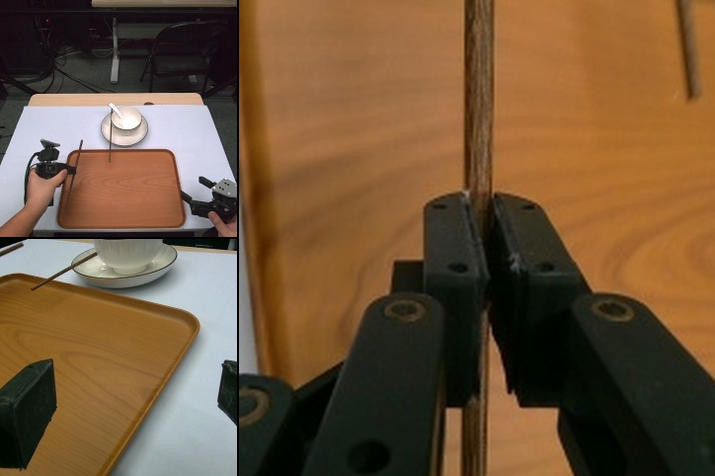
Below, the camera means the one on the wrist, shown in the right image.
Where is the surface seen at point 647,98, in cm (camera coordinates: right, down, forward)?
(7.0, -5.7, 20.8)

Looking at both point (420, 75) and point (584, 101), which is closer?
point (420, 75)

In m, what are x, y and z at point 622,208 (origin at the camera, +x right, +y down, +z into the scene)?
(0.057, -0.012, 0.197)

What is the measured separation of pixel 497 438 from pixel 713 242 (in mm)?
131

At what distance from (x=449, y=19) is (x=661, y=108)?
0.328 feet

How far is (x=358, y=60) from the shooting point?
0.15 metres

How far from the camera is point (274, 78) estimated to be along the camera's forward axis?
0.447 feet

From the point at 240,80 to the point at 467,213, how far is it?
78 mm

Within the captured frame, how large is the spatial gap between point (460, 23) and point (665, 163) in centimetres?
10.4

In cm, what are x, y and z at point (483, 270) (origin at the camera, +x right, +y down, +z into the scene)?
(0.1, 0.5, 8.3)

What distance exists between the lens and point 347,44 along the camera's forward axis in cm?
14.6

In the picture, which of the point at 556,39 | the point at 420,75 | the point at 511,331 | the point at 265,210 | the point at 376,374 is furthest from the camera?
the point at 556,39

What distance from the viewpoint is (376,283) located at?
0.15 m

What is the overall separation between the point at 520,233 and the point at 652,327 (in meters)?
0.03

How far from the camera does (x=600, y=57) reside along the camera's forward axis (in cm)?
19.6

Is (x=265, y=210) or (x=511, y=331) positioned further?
(x=265, y=210)

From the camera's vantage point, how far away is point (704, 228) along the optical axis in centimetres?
22.1

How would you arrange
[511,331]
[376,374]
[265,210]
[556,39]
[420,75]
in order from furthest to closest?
[556,39], [420,75], [265,210], [511,331], [376,374]

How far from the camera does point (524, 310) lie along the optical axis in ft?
0.27

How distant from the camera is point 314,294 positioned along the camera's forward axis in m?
0.14

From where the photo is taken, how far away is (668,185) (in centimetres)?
21.1

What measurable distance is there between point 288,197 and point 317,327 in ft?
0.12

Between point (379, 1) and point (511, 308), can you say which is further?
point (379, 1)
